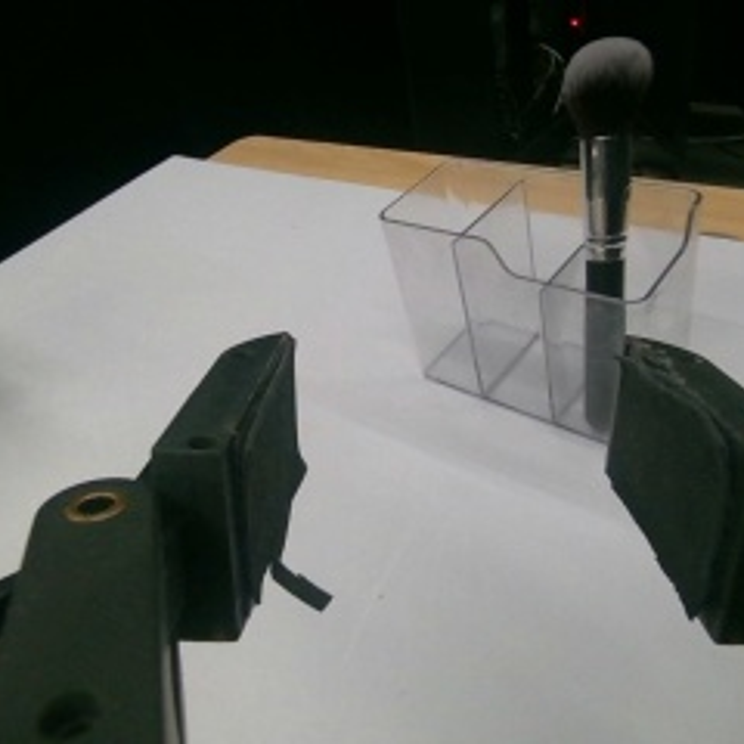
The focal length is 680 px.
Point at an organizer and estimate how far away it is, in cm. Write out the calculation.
Pixel: (482, 224)
Endpoints: (399, 284), (689, 317)
Size in the image = sqrt((689 - 399)**2 + (317 - 284)**2) = 292 px
Real size ~ 13.2 cm
Distance from the camera = focal length * real size / size in the image = 680 * 13.2 / 292 = 30.7 cm
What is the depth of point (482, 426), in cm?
33.8
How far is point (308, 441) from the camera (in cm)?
35.7
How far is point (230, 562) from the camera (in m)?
0.07
